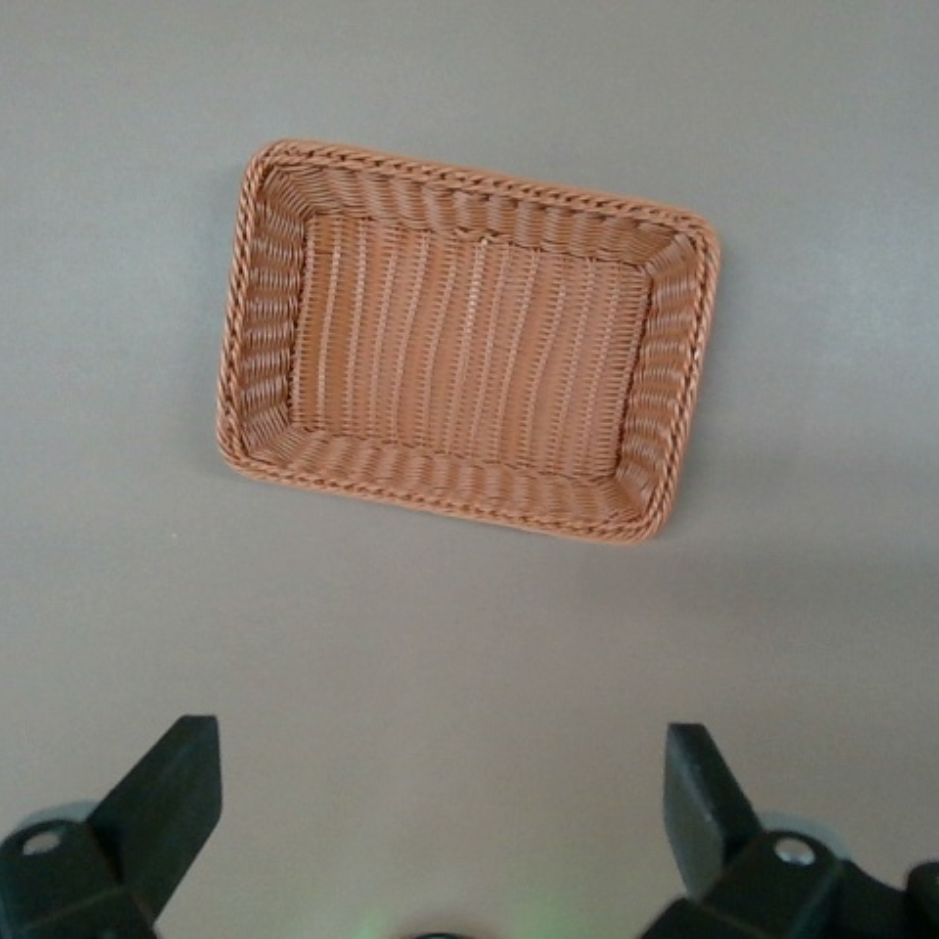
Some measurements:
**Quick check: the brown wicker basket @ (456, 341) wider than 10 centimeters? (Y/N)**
Y

